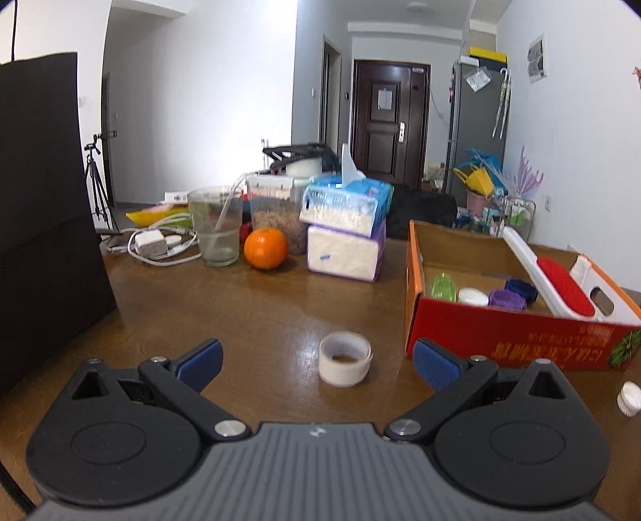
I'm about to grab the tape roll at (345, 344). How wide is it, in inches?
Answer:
1.7 in
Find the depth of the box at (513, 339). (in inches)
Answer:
9.2 in
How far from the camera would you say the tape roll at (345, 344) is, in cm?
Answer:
26.5 cm
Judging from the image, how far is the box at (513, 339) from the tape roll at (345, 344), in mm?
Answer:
162 mm
